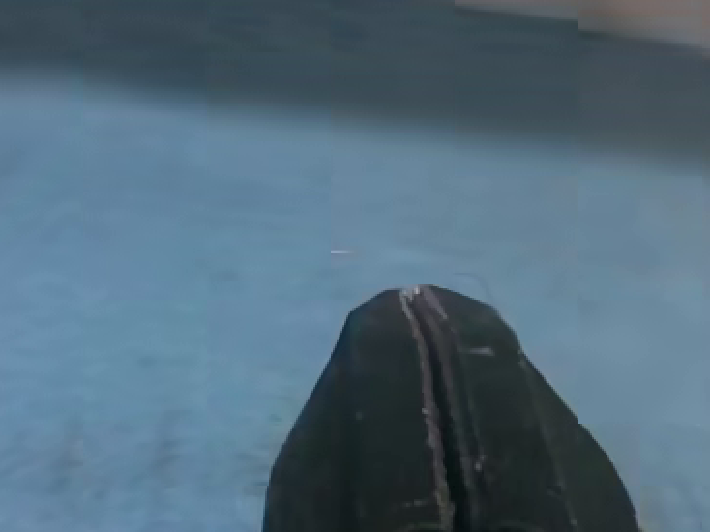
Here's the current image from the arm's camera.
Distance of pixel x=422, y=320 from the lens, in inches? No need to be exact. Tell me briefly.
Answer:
Pixel x=422, y=320 appears at a camera distance of 3 in.
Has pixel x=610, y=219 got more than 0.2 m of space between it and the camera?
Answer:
Yep.
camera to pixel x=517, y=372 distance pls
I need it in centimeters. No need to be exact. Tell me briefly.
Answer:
The camera sees pixel x=517, y=372 at a depth of 8 cm.
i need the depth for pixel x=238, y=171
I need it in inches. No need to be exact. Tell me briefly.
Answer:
The estimated depth of pixel x=238, y=171 from the camera is 13 in.
